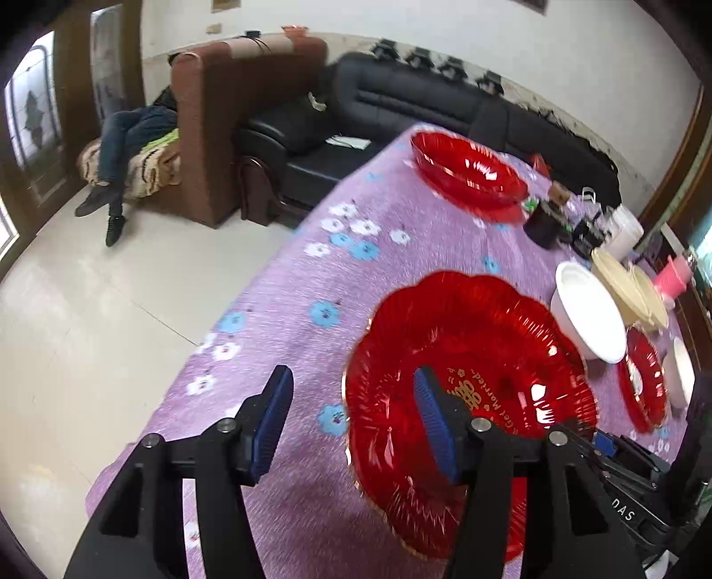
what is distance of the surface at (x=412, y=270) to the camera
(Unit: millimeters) Approximately 244 millimeters
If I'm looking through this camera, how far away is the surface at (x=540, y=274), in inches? Approximately 11 inches
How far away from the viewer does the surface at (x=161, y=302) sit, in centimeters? Approximately 100 centimeters
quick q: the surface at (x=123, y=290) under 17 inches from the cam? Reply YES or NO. NO
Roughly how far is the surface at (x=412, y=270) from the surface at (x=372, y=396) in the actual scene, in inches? Approximately 5 inches
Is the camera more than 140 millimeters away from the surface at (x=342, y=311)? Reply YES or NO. YES
